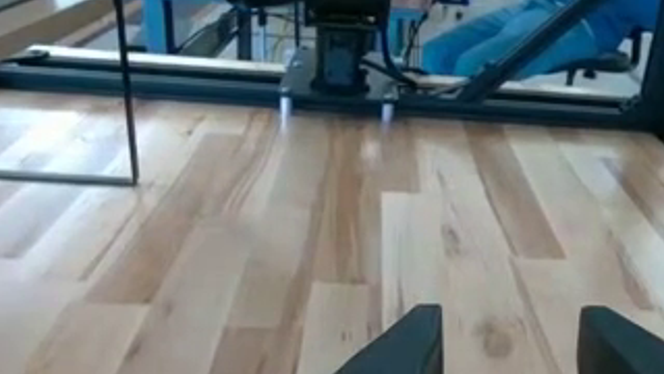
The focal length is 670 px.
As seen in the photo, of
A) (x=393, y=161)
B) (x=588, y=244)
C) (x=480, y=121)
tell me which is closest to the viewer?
(x=588, y=244)

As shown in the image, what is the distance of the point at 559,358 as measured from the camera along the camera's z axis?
1.202ft

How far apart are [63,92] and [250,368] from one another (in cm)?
51.2

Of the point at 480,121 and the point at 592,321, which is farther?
the point at 480,121

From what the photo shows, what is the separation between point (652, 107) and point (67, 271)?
62.4cm

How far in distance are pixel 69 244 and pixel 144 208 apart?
65 mm

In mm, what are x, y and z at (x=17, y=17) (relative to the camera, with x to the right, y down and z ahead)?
(-163, -89, 398)

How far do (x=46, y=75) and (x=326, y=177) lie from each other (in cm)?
35.7

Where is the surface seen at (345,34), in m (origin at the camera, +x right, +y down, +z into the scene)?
(0.018, -0.163, 0.742)

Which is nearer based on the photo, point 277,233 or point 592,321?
point 592,321

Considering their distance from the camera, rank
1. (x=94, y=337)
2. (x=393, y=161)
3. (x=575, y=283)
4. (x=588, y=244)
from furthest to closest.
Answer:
(x=393, y=161)
(x=588, y=244)
(x=575, y=283)
(x=94, y=337)

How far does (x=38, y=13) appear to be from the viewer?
1.359ft

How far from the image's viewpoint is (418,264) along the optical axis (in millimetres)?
461

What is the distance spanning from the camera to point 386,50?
2.484 ft

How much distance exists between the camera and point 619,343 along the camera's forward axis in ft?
0.27

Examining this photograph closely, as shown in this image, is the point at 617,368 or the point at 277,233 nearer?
the point at 617,368

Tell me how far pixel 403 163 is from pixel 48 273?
311mm

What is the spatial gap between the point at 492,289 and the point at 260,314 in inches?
5.89

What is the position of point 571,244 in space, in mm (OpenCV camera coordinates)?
(184, 44, 494)

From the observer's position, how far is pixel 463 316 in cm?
40.3

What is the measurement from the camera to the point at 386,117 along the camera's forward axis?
0.75m

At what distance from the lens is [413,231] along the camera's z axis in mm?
506

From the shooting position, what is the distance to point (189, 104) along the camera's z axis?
75.6 cm
